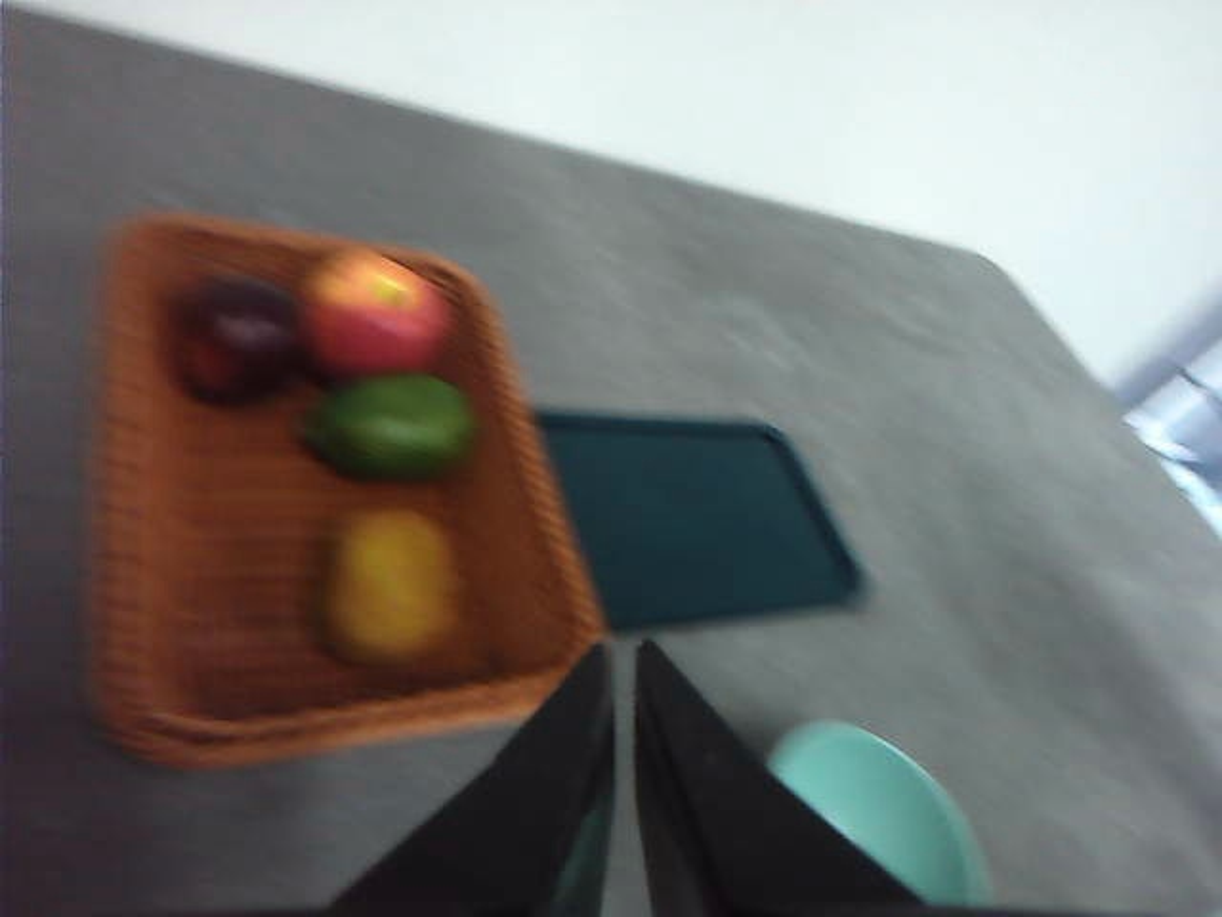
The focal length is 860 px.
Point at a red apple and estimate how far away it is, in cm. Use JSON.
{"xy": [379, 314], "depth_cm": 44.5}
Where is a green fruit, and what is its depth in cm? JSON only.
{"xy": [394, 425], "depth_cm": 42.8}
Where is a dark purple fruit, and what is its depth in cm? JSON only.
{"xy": [241, 337], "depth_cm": 41.3}
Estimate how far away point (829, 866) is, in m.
0.07
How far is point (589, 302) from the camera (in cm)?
68.1
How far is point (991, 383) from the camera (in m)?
0.94
